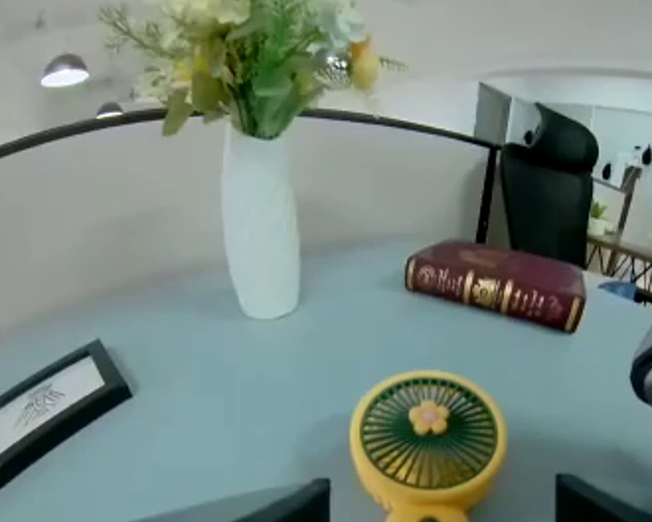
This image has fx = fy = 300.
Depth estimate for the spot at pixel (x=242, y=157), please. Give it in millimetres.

Its depth is about 286 millimetres.

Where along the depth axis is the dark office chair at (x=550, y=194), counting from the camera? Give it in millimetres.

Depth: 746 millimetres.

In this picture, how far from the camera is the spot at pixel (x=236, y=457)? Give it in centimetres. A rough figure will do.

Somewhere near 16 centimetres.

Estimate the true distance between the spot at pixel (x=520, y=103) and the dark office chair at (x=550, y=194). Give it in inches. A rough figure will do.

Looks like 188 inches.

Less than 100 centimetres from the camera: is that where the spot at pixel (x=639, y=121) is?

Nope

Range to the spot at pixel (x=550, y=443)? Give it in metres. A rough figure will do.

The spot at pixel (x=550, y=443) sits about 0.12 metres away.

